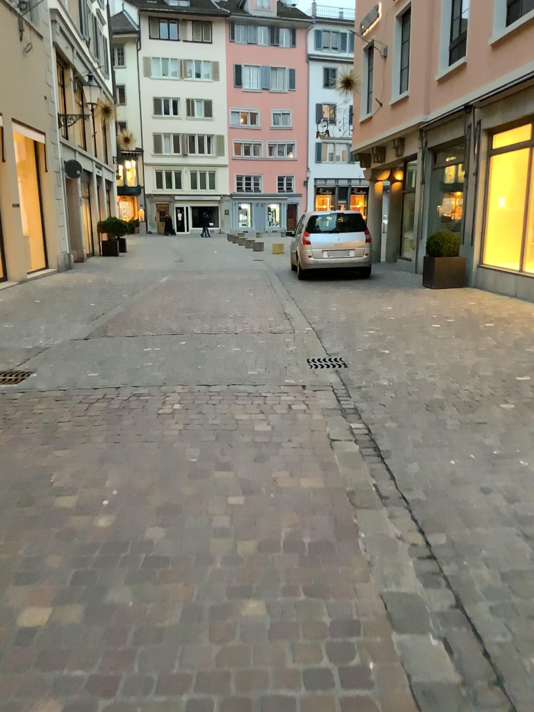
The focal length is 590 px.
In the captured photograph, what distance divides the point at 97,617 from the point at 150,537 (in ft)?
1.67

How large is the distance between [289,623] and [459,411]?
2.32 metres

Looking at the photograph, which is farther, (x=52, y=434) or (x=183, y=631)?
(x=52, y=434)

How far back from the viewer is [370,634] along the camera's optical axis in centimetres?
187

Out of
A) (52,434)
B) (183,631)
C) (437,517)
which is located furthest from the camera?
(52,434)

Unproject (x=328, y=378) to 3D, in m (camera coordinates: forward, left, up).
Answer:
(4.63, -0.49, -0.23)

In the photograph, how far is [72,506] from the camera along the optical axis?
2.73 m

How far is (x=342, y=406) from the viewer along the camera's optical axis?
4.05 metres

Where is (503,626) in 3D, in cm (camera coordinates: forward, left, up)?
(192, -77, -90)

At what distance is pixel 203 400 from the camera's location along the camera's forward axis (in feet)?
13.8

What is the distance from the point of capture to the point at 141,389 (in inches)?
176

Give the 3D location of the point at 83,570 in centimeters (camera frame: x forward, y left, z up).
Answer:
(223, 69, -83)

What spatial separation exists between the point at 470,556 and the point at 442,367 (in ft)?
8.64

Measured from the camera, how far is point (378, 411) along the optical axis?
395 centimetres

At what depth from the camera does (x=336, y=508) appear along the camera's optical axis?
8.87 ft

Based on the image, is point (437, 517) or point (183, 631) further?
point (437, 517)

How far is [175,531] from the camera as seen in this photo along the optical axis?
2502mm

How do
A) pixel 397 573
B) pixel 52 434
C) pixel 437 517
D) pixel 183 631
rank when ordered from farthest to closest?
pixel 52 434 > pixel 437 517 > pixel 397 573 > pixel 183 631

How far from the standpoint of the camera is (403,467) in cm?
314

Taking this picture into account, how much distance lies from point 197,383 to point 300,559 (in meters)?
2.40

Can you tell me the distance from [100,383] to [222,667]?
10.4 ft

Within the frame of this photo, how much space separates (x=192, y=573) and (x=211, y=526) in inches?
13.7

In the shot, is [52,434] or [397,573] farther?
[52,434]
